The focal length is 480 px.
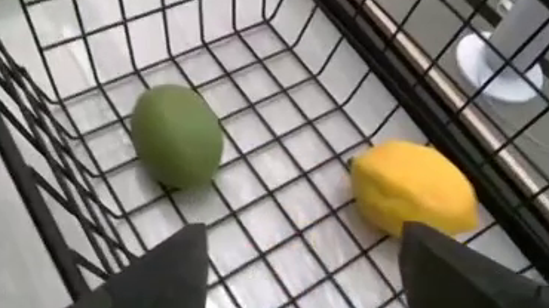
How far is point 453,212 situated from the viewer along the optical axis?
0.251 m

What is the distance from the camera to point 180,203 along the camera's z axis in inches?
10.74

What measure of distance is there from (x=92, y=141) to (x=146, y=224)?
0.212ft

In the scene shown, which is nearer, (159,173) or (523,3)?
(159,173)

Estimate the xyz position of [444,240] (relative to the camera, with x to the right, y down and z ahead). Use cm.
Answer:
(3.3, 1.7, 9.5)

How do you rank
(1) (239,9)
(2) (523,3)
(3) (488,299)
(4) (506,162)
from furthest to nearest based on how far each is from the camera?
(2) (523,3)
(1) (239,9)
(4) (506,162)
(3) (488,299)

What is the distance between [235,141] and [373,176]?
0.298ft

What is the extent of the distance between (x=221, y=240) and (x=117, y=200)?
0.204 feet

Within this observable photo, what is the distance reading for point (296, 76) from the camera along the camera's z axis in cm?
34.0

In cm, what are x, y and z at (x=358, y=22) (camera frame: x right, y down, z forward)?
(6.1, -9.6, 35.7)

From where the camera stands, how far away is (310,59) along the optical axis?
0.349 meters

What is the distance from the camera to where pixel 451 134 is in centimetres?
31.4

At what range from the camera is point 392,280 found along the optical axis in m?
0.269

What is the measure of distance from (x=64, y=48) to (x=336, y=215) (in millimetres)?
211

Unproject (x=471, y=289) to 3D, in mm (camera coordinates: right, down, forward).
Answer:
(31, 21, 76)

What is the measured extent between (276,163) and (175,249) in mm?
210

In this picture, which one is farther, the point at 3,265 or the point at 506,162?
the point at 506,162

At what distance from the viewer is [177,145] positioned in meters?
0.249

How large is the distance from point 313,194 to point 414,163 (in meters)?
0.063

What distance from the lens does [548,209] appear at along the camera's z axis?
0.298 metres

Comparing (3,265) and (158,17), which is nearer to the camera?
(3,265)

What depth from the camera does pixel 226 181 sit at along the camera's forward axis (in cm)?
28.6

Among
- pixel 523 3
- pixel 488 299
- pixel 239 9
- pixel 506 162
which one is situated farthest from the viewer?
pixel 523 3
